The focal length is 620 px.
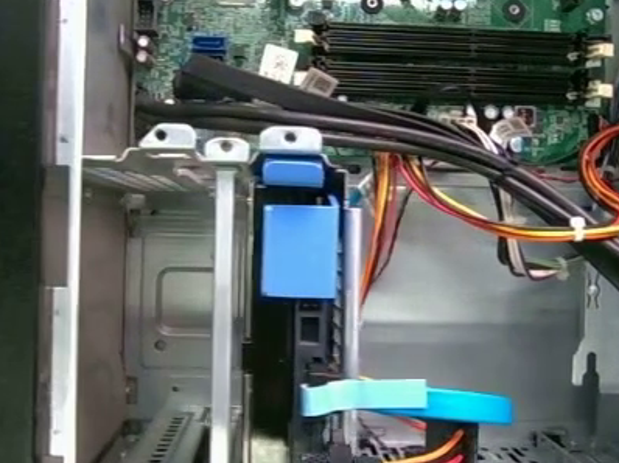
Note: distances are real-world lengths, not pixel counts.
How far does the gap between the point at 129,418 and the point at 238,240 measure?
0.180m

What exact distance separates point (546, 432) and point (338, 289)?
217 millimetres

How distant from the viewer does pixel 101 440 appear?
0.258m

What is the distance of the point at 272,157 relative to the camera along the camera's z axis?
0.174m

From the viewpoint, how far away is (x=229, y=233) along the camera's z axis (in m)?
0.176

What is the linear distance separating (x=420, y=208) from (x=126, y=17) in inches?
7.03

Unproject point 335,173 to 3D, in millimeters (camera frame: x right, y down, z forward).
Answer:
(8, -17, 185)

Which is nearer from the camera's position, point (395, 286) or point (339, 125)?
point (339, 125)

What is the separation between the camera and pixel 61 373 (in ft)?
0.525

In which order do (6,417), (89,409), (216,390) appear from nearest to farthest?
1. (6,417)
2. (216,390)
3. (89,409)

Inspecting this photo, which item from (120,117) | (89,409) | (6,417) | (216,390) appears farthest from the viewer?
(120,117)

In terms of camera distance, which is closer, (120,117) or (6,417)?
(6,417)

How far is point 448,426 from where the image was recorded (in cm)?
18.1

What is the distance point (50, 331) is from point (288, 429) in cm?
7.1

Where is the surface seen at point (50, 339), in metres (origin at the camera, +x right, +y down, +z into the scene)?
(-0.067, 0.028, 0.159)

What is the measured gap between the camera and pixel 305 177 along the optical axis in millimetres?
170

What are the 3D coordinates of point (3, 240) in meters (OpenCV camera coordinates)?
(-0.076, 0.002, 0.153)

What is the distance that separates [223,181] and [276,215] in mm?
18

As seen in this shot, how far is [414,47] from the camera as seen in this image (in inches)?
12.26

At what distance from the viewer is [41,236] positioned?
154mm

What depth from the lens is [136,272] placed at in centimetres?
32.2

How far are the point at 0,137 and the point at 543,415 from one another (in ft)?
0.989
